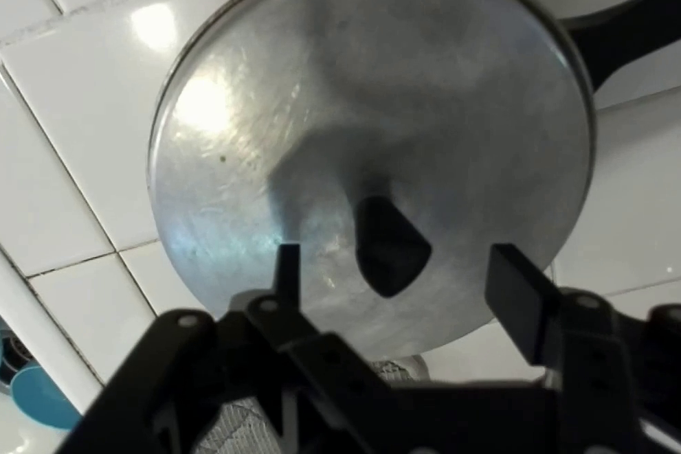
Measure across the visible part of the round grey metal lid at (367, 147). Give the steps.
Physical size ~ 14.6 cm
Opposite edges: (163, 89), (580, 208)
Size in the image = sqrt((580 - 163)**2 + (208 - 89)**2) = 434 px
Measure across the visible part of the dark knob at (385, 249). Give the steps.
Physical size ~ 2.8 cm
Opposite edges: (354, 216), (413, 279)
Size in the image = sqrt((413 - 354)**2 + (279 - 216)**2) = 86 px
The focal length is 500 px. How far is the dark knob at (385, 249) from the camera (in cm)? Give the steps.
Distance = focal length * physical size / size in the image = 500 * 2.8 / 86 = 16.3 cm
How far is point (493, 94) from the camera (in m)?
0.155
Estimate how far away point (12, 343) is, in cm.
58.9
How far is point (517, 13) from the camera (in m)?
0.143
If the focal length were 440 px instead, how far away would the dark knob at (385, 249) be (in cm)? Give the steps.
Distance = focal length * physical size / size in the image = 440 * 2.8 / 86 = 14.3 cm
